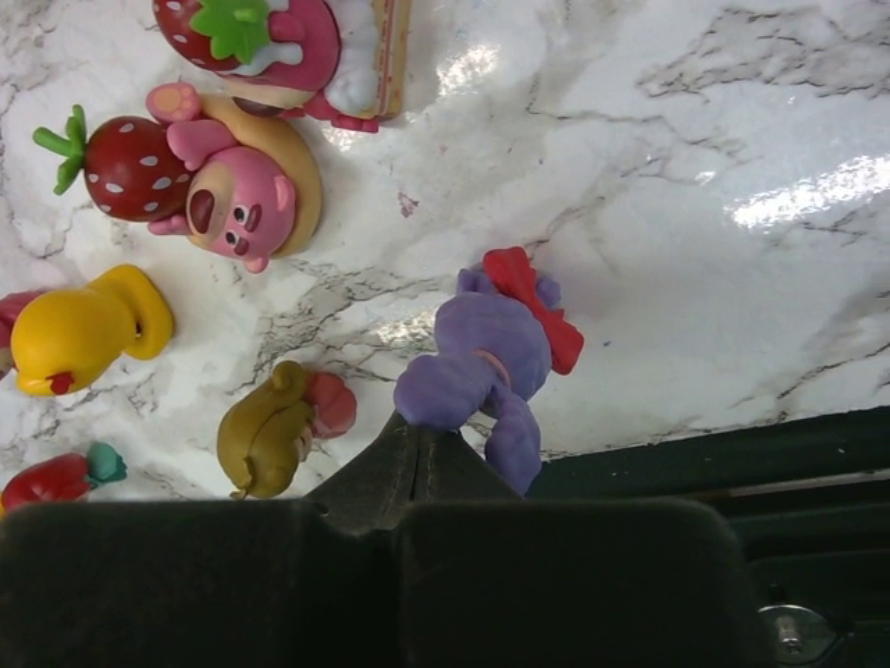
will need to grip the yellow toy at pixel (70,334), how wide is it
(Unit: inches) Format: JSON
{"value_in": 1.3}
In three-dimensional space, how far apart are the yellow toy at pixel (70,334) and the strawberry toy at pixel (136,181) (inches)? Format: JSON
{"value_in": 3.0}
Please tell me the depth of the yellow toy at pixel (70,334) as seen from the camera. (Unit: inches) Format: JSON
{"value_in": 7.7}
